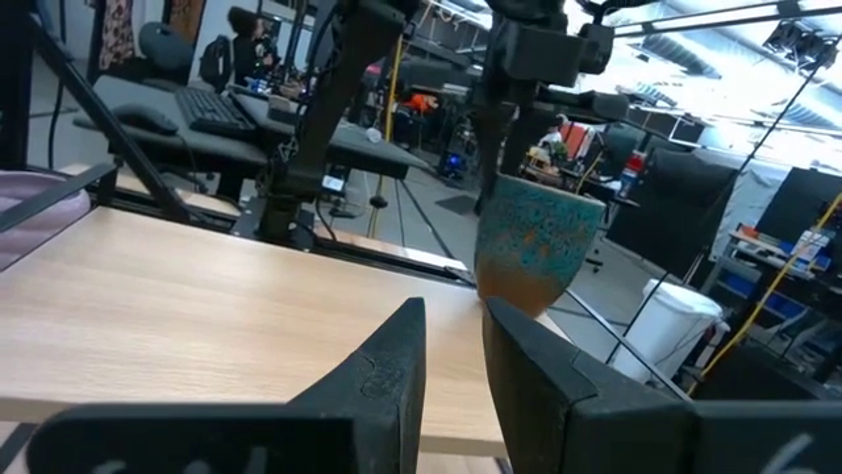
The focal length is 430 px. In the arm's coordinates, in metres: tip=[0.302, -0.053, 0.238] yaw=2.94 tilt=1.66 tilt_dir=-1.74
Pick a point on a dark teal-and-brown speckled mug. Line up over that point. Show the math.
Dark teal-and-brown speckled mug: pixel (534, 250)
Spot straight below the gripper: below the image
Gap right in the image ≈ 0.099 m
Gap up in the image ≈ 0.231 m
Image right, in the arm's axes = (cos(yaw), sin(yaw)) = (cos(2.94), sin(2.94)) = (-0.980, 0.200)
Image up, in the arm's axes = (-sin(yaw), cos(yaw)) = (-0.200, -0.980)
Move = gap right * image right + gap up * image up = 0.099 * (-0.980, 0.200) + 0.231 * (-0.200, -0.980) = (-0.143, -0.207) m
Target = tip + move = (0.302, -0.053) + (-0.143, -0.207) = (0.159, -0.260) m
Distance to move = sqrt((-0.143)^2 + (-0.207)^2) = 0.252 m
Lined up before moving (within 0.02 m)? 0.252 >= 0.02, so no
